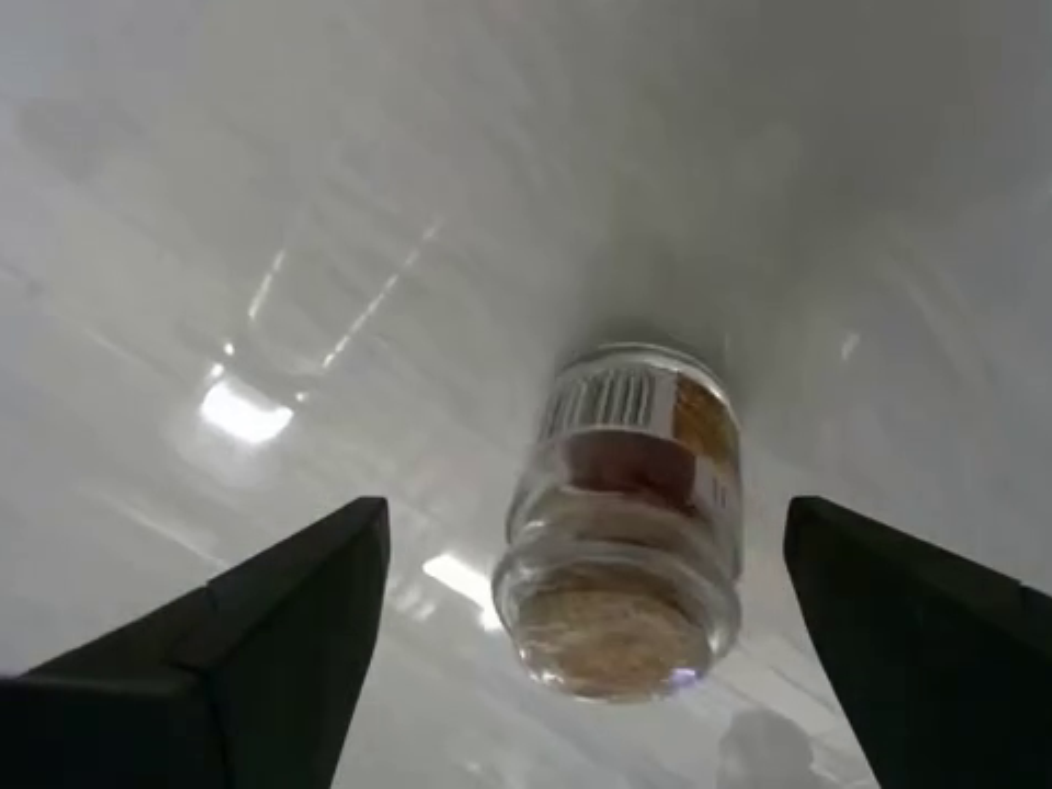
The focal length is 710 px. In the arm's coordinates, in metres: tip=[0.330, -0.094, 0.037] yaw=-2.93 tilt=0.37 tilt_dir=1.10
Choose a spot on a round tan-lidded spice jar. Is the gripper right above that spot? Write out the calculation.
Round tan-lidded spice jar: pixel (619, 527)
Spot straight below the gripper: (591, 525)
Gap right in the picture: about 0.004 m
Gap up in the picture: about 0.002 m
Picture right, in the arm's axes = (cos(yaw), sin(yaw)) = (cos(-2.93), sin(-2.93)) = (-0.978, -0.210)
Picture up, in the arm's axes = (-sin(yaw), cos(yaw)) = (0.210, -0.978)
Move = gap right * picture right + gap up * picture up = 0.004 * (-0.978, -0.210) + 0.002 * (0.210, -0.978) = (-0.003, -0.003) m
New position = tip + move = (0.330, -0.094) + (-0.003, -0.003) = (0.327, -0.097) m
Distance to move = sqrt((-0.003)^2 + (-0.003)^2) = 0.004 m
Lined up (within 0.02 m)? 0.004 < 0.02, so yes
